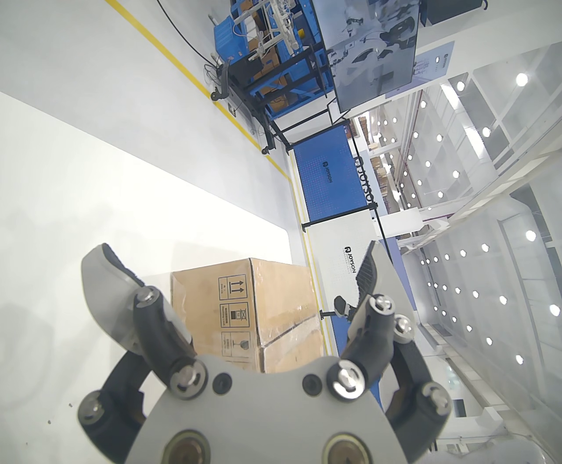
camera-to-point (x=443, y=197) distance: 484 centimetres
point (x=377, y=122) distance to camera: 524 centimetres
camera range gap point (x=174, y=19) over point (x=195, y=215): 118 centimetres
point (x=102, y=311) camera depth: 8 centimetres
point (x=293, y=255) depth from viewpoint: 277 centimetres
